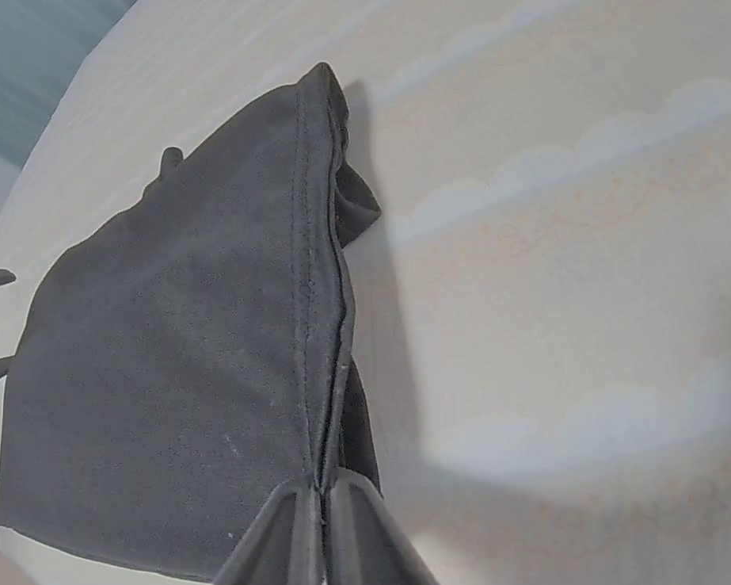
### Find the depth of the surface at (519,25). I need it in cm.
Approx. 14.5 cm

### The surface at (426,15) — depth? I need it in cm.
Approx. 17.8 cm

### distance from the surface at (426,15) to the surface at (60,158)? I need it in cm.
Approx. 67.4 cm

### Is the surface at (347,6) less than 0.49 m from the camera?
Yes

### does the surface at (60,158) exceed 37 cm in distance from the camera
Yes

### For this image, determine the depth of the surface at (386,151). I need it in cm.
Approx. 15.8 cm

